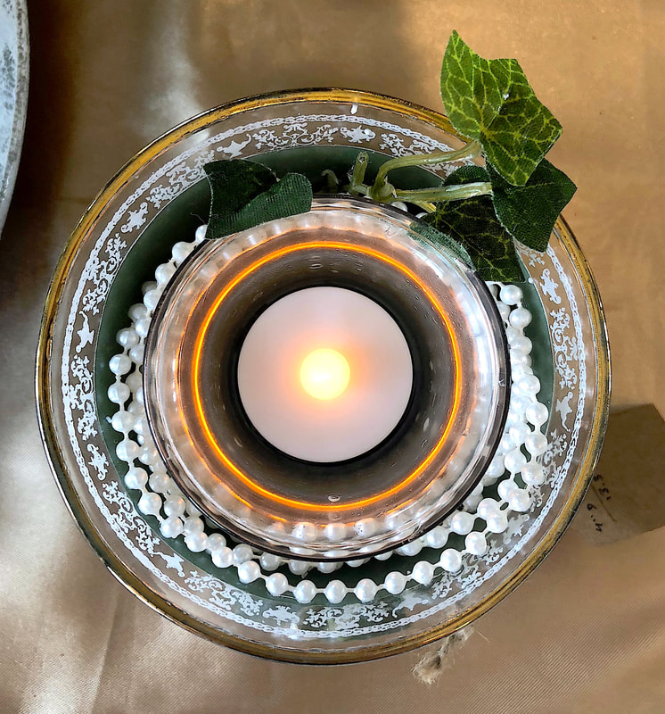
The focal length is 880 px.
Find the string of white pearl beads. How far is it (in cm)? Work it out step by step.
Pixel: (265, 565)
Edge pixels: (119, 451), (539, 483)
Size in pixels = √((539 − 119)² + (483 − 451)²) = 421 px
True size ≈ 9.2 cm
Depth = focal length × true size ÷ size in pixels = 880 × 9.2 ÷ 421 = 19.2 cm
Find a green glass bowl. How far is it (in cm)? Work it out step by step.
Pixel: (148, 241)
Edge pixels: (108, 187), (500, 598)
Size in pixels = √((500 − 108)² + (598 − 187)²) = 568 px
True size ≈ 12.2 cm
Depth = focal length × true size ÷ size in pixels = 880 × 12.2 ÷ 568 = 18.9 cm
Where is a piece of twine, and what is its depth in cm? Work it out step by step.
Pixel: (440, 656)
Edge pixels: (418, 679), (471, 626)
Size in pixels = √((471 − 418)² + (679 − 626)²) = 75 px
True size ≈ 1.9 cm
Depth = focal length × true size ÷ size in pixels = 880 × 1.9 ÷ 75 = 22.3 cm
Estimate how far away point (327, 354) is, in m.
0.20
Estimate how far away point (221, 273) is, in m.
0.19
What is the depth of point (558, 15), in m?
0.22
